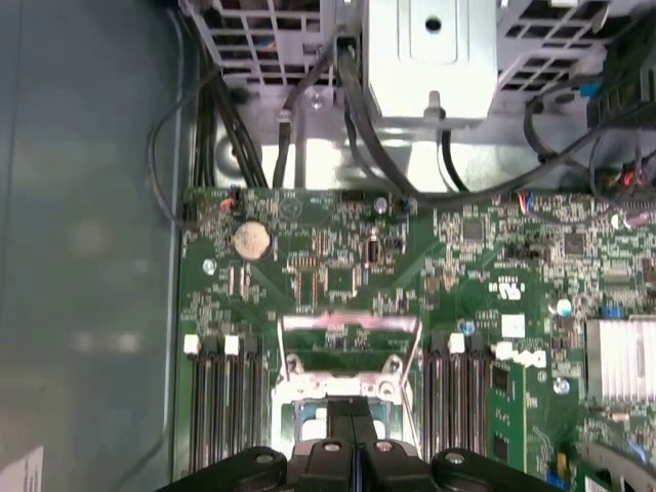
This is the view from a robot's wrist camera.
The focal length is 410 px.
The offset in depth of the board seen at (338, 257) relative to the surface at (74, 88) is 9.4 cm.
In the real scene, the surface at (644, 213) and the board seen at (338, 257) are separated by 17.4 cm, point to point.
The surface at (268, 304) has a depth from the camera of 22.3 cm.
The surface at (203, 162) has a depth from the camera of 24.3 cm.
Measured from the camera, the surface at (304, 94) is 24.3 cm away.
The distance of the surface at (74, 88) from the surface at (249, 296) is about 12.7 cm.
